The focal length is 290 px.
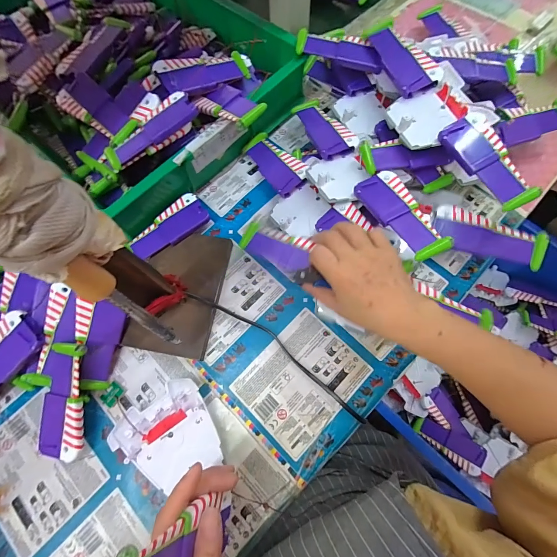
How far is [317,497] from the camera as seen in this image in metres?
0.333

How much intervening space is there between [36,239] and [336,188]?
0.989ft

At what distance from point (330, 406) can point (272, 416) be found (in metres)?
0.067

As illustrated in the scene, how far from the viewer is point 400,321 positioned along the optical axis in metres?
0.276

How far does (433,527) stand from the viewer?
0.735 feet

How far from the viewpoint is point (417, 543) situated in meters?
0.204

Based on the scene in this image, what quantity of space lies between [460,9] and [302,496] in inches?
32.83

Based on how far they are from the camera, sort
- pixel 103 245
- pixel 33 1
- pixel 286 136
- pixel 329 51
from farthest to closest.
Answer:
pixel 33 1
pixel 286 136
pixel 329 51
pixel 103 245

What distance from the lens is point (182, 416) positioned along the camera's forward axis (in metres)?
0.315

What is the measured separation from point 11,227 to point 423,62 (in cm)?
44.6

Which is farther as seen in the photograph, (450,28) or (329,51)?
(450,28)

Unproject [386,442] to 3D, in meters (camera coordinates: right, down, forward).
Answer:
(0.156, 0.236, 0.421)

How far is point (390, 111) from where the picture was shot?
0.360 metres

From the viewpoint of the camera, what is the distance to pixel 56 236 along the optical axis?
0.144 metres

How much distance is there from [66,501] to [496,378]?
0.455 m

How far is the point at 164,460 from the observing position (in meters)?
0.311

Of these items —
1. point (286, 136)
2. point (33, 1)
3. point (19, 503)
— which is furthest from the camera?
point (33, 1)

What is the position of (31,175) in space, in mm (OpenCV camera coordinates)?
(-108, -45, 128)

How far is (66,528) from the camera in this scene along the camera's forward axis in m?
0.304

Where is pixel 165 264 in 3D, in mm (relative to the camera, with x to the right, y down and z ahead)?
(-146, -18, 380)

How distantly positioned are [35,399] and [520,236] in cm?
59.6

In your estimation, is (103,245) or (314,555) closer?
(103,245)

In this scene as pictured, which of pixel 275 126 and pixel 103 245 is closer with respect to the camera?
pixel 103 245
